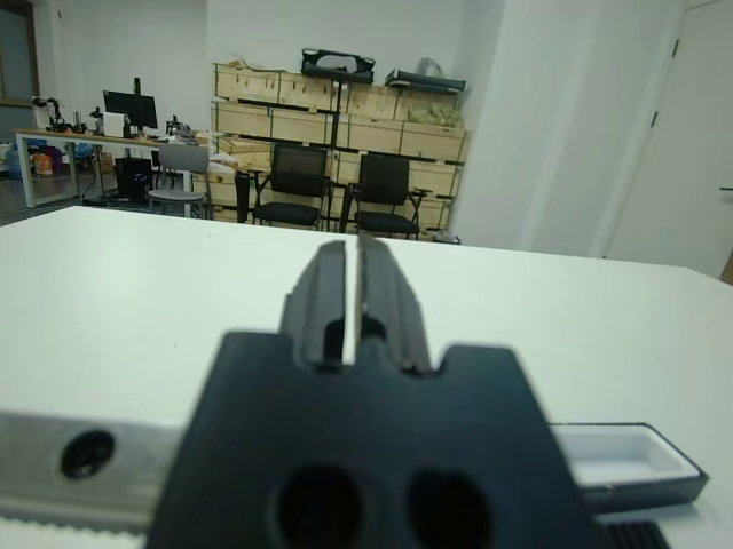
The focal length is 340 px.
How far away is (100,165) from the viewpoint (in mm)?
3509

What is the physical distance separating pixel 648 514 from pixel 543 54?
2774 mm

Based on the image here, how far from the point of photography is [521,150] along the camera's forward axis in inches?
93.39

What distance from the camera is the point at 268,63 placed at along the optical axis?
2.933m

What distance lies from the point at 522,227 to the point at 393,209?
3.200ft

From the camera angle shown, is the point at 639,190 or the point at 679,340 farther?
the point at 639,190

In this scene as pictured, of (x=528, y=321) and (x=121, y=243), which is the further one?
(x=121, y=243)

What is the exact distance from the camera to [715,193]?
176.5 centimetres

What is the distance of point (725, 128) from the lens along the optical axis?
172.1 centimetres

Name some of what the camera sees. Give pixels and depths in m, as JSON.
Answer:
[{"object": "box", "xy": [623, 459], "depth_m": 0.220}]

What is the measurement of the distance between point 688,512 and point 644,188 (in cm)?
276.7

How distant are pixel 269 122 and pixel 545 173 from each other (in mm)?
2113

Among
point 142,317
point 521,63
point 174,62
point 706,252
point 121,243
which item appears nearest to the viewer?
point 142,317

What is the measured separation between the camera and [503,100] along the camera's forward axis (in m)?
2.290

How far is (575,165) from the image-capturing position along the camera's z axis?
2.345 metres

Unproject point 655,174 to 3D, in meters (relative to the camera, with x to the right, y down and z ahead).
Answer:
(1.980, -0.654, 2.127)

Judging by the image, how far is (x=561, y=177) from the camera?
7.810 ft

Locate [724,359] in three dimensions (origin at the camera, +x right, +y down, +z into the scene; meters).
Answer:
(0.451, 0.100, 0.385)
